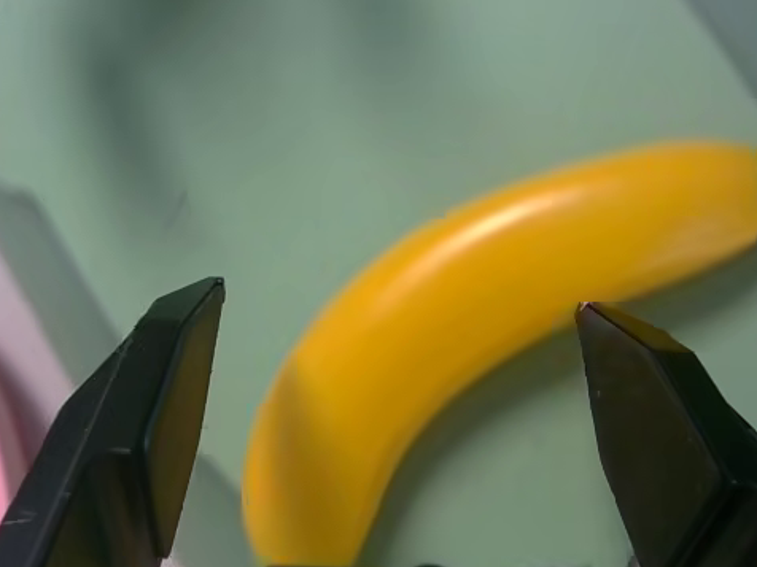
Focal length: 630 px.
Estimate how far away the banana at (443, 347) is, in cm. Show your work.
Real span ≈ 14.5 cm
Endpoints: (244, 506), (705, 141)
Apparent span = √((705 - 244)² + (506 - 141)²) = 588 px
Distance from the camera = focal length · real span / apparent span = 630 · 14.5 / 588 = 15.5 cm
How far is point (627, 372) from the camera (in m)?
0.10
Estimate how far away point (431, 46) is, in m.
0.18
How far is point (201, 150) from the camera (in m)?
0.20
